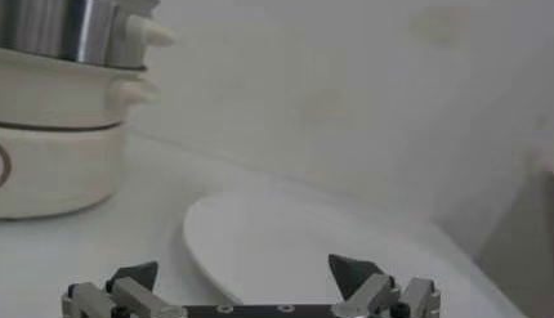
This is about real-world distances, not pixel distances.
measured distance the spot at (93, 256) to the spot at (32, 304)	3.2 in
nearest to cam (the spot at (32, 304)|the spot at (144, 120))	The spot at (32, 304)
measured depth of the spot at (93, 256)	13.6 in
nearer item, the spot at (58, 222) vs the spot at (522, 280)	The spot at (58, 222)
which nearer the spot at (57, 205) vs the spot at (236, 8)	The spot at (57, 205)
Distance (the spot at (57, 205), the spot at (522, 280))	31.5 in
